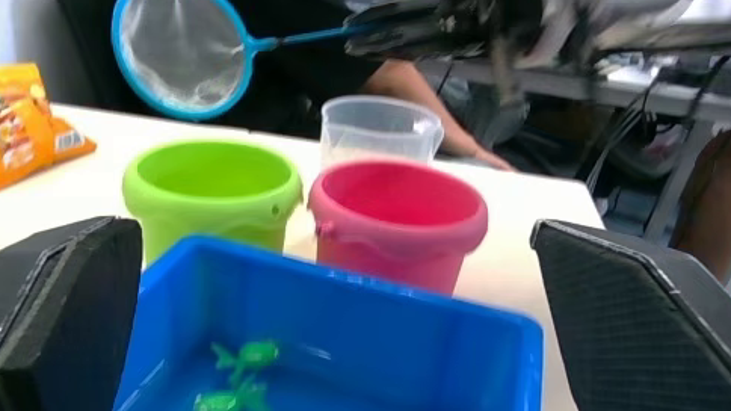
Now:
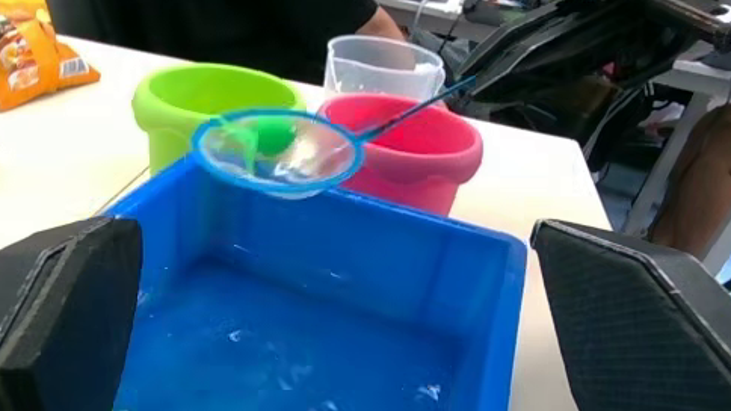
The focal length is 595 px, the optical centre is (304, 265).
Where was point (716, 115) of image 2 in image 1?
[723, 141]
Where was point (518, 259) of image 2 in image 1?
[534, 340]
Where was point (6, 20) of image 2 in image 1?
[0, 99]
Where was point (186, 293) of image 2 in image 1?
[184, 387]
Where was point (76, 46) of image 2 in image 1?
[71, 118]
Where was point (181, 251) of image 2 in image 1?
[177, 342]
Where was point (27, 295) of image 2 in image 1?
on the gripper
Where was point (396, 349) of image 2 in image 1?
out of view
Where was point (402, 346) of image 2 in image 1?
out of view
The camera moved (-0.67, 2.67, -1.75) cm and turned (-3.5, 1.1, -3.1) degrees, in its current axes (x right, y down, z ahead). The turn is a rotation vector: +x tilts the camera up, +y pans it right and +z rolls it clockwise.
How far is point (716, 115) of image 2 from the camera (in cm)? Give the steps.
In image 1: (723, 141)
Lens distortion: too large to triangulate
Estimated depth ≈ 128.7 cm
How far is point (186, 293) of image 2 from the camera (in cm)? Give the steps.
In image 1: (184, 387)
Lens distortion: small
Corrected for the turn = (184, 387) rotated by (3.5, -1.1, 3.1) degrees = (168, 343)
Parallax in y = 343 - 293 = 50 px
Pixels from centre = 343 - 265 = 78 px
Depth = (focal length * move down - pixels from centre * move ahead) / parallax = (595 * 2.67 - 78 * (-1.75)) / 50 = (1588.65 - (-136.5)) / 50 = 1725.15 / 50 = 34.5 cm
